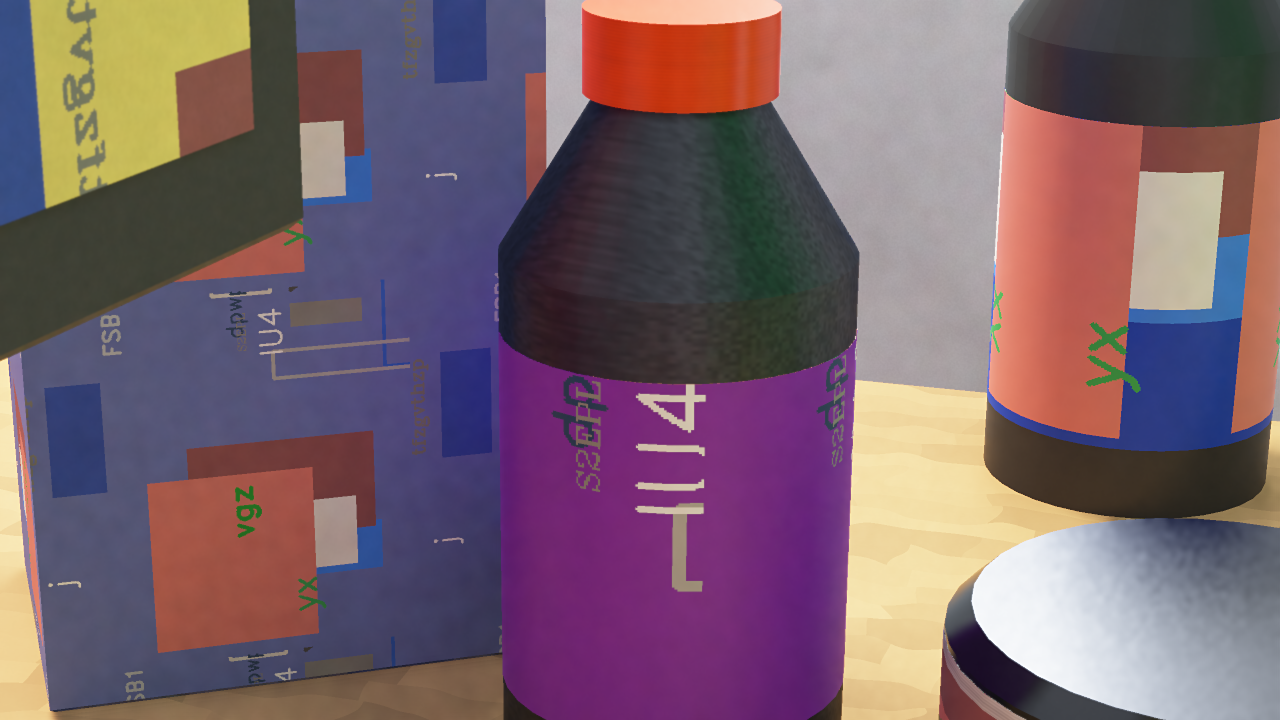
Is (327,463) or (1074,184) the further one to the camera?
(1074,184)

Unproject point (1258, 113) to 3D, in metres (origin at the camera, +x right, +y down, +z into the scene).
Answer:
(0.122, -0.049, 0.467)

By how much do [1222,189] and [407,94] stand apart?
6.82 inches

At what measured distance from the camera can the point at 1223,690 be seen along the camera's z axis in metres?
0.338

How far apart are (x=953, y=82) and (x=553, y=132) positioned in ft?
0.534

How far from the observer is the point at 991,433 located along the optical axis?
20.14 inches

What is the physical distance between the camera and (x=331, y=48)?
38.3cm

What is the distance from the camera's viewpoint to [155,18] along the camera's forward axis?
8.19 inches

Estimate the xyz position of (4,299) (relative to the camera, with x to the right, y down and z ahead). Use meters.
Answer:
(-0.052, -0.005, 0.195)

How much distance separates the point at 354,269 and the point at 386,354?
0.016 metres

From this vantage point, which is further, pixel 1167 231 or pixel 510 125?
pixel 1167 231

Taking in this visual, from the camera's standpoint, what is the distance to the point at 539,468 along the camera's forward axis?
1.177 ft

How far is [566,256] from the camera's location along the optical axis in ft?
1.140

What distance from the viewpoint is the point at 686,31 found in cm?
34.1

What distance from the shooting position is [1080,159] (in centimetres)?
47.2

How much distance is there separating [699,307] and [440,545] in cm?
9.6

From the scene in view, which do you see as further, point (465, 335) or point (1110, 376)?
point (1110, 376)

